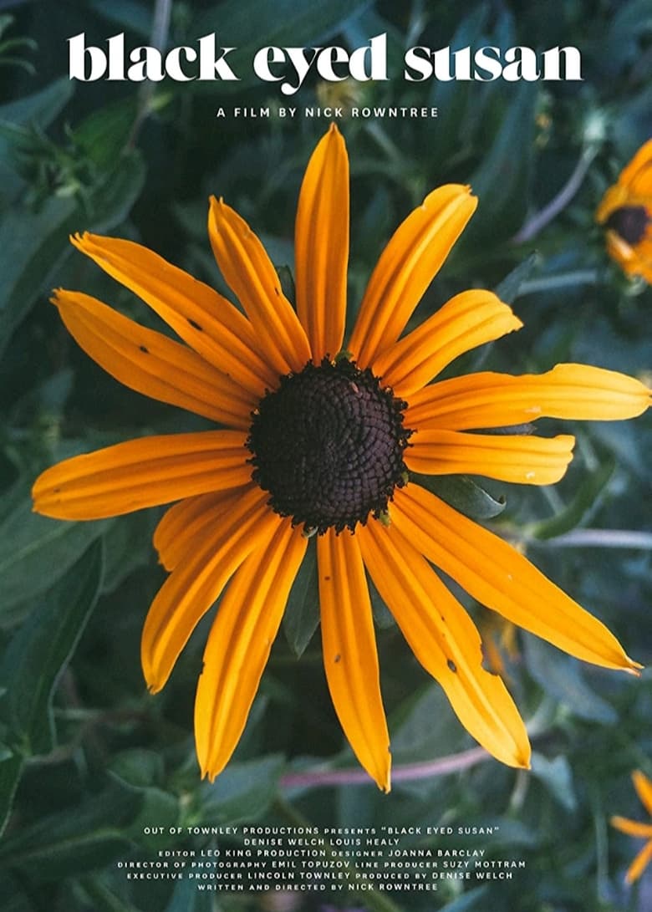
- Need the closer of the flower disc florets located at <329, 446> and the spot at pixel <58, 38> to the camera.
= flower disc florets located at <329, 446>
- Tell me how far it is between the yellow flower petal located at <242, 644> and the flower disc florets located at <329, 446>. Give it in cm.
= 2.3
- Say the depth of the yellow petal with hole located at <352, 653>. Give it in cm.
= 14.5
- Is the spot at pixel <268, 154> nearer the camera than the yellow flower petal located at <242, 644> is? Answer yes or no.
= no
